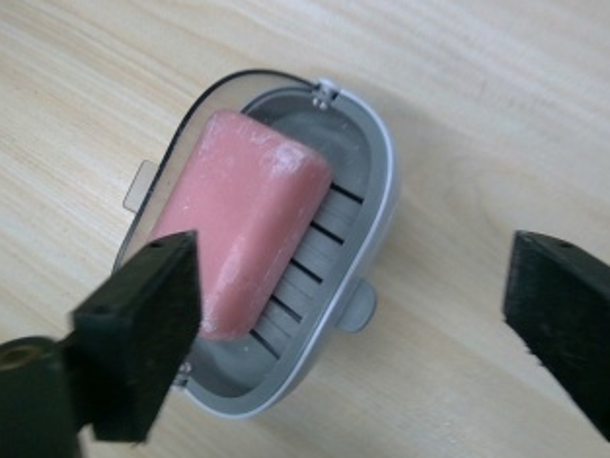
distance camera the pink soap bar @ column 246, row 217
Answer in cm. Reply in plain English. Looking through the camera, the pink soap bar @ column 246, row 217 is about 15.5 cm away.
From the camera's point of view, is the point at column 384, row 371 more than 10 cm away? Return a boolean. true
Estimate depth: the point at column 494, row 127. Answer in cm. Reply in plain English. Along the camera's viewing axis, the point at column 494, row 127 is 18.5 cm out.
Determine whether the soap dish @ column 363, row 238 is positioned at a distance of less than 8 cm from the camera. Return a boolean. false
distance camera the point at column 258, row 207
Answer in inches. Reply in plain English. Looking through the camera, the point at column 258, row 207 is about 6.1 in away.
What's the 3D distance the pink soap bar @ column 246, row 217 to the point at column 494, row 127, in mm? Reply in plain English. The estimated distance from the point at column 494, row 127 to the pink soap bar @ column 246, row 217 is 117 mm.
